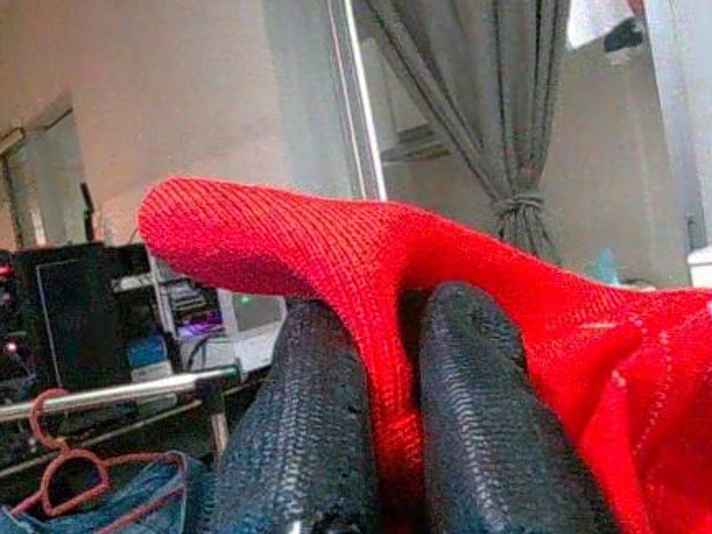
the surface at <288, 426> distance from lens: 0.062 meters
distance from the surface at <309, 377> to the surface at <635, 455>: 0.048 meters
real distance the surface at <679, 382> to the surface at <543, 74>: 1.588 meters
